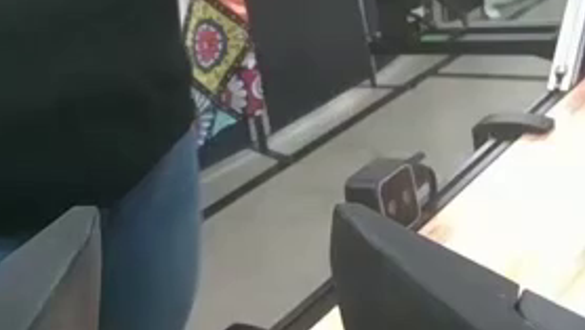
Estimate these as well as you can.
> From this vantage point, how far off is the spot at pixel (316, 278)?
2071 millimeters
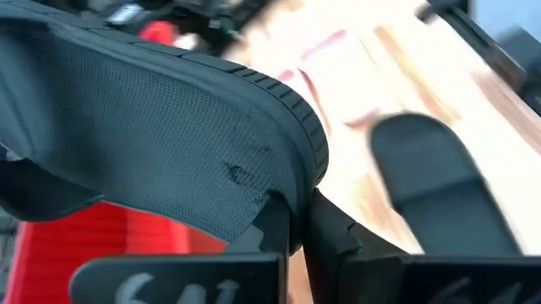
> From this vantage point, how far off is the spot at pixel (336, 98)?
448 millimeters
